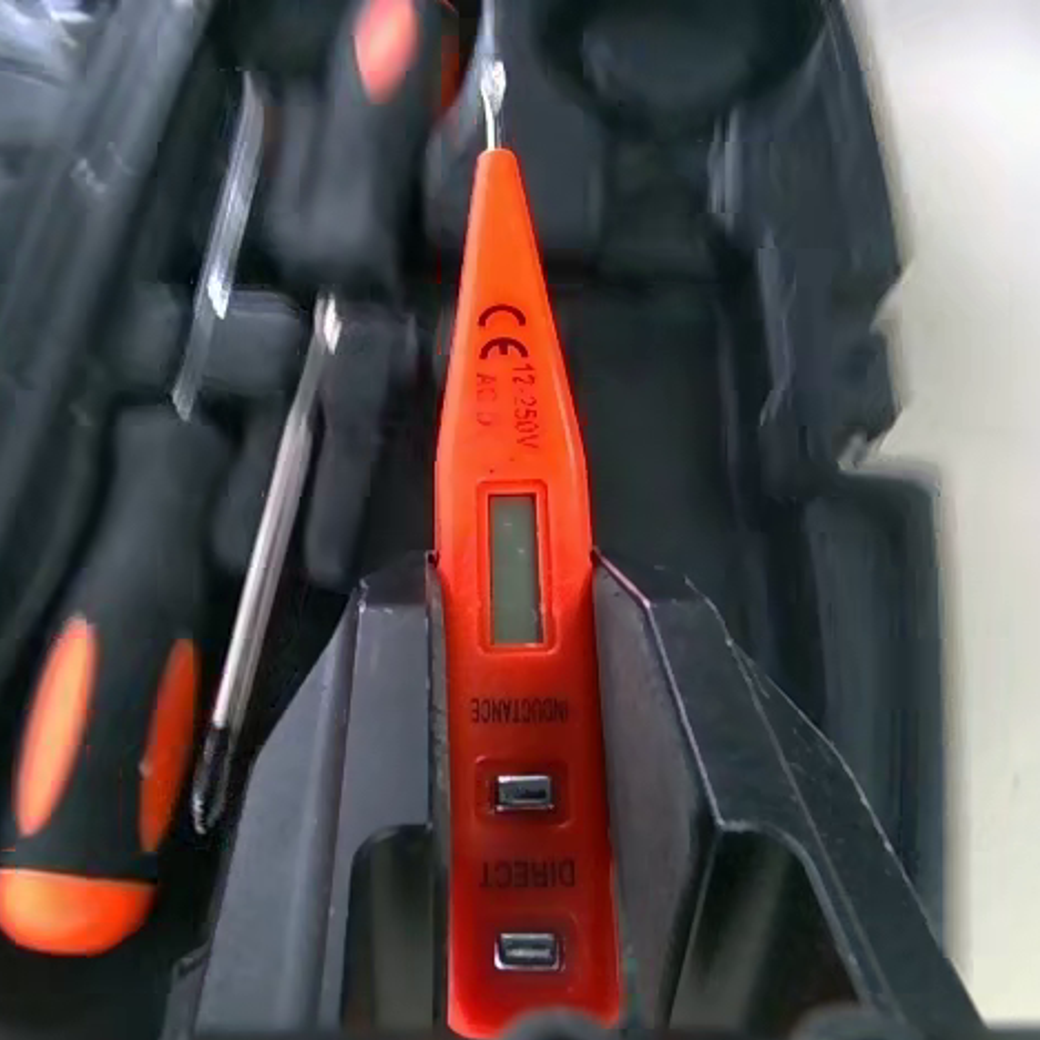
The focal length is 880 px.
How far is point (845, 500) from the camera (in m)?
0.133
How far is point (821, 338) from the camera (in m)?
0.143
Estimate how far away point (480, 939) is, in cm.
8.3
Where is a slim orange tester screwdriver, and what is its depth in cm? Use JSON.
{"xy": [513, 555], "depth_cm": 9.2}
